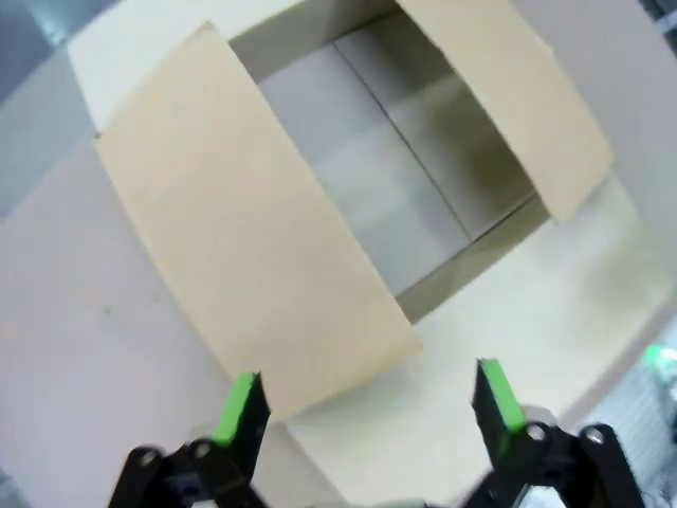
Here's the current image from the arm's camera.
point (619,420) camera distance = 22.9 inches
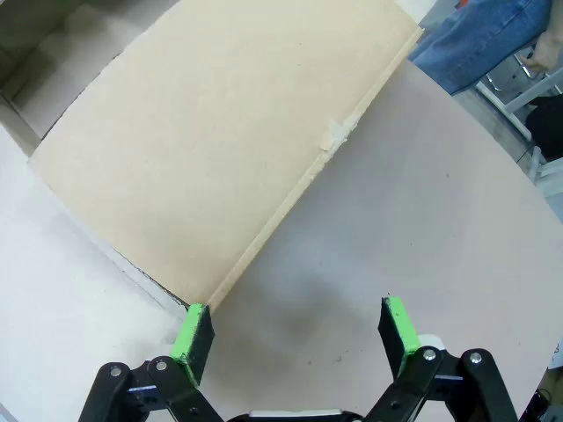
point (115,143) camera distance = 6.3 inches
